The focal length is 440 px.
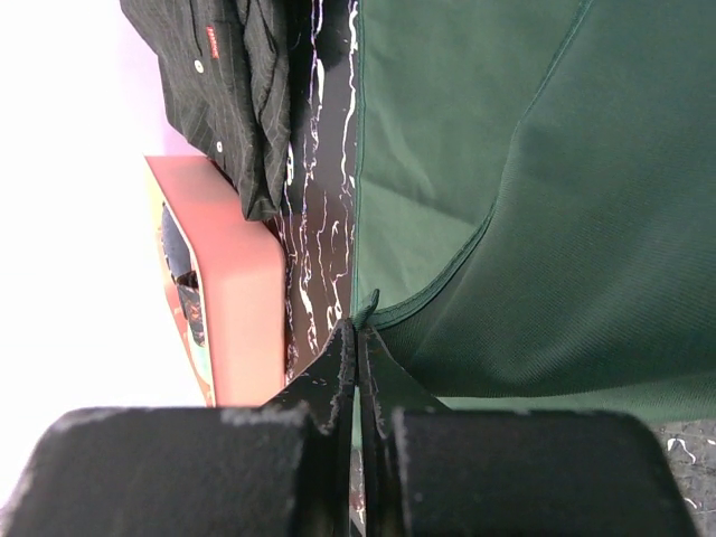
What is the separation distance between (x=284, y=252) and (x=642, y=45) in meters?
0.339

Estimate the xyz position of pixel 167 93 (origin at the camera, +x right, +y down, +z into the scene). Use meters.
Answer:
(-0.240, -0.221, 0.534)

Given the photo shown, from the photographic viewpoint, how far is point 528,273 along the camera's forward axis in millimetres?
149

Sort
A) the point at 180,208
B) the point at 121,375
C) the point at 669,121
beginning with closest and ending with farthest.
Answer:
1. the point at 669,121
2. the point at 180,208
3. the point at 121,375

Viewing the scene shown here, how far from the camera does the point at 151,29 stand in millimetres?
459

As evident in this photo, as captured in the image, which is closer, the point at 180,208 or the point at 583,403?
the point at 583,403

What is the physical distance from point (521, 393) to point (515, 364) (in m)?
0.010

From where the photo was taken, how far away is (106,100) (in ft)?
1.811

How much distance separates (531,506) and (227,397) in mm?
466

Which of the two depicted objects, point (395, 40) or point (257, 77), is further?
point (257, 77)

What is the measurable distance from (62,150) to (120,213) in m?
0.104

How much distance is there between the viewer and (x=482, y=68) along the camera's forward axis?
0.176m

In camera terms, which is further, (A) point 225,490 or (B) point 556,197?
(B) point 556,197

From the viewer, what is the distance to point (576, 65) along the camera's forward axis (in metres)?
0.139

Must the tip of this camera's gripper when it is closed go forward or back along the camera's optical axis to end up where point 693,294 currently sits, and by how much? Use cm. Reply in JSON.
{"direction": "back", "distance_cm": 2.9}

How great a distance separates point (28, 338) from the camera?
62.6 cm

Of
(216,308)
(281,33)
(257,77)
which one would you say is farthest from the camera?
(216,308)

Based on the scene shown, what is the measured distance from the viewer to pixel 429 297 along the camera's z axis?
15.7cm

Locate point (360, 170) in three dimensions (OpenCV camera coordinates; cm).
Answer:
(-0.1, -6.3, 26.9)

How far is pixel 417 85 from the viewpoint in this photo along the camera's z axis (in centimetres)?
21.0

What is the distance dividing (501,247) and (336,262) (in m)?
0.187

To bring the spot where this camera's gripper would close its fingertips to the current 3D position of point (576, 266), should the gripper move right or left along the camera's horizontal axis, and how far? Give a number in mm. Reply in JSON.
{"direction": "right", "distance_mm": 71}

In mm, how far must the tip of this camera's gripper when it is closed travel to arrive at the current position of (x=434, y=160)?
103

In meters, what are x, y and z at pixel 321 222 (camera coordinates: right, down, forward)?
(-0.031, -0.039, 0.338)

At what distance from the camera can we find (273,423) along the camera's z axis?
33 mm

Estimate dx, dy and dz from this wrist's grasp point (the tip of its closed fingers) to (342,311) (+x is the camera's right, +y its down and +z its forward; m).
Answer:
(-0.013, 0.010, 0.188)

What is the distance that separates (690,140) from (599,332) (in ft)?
0.197
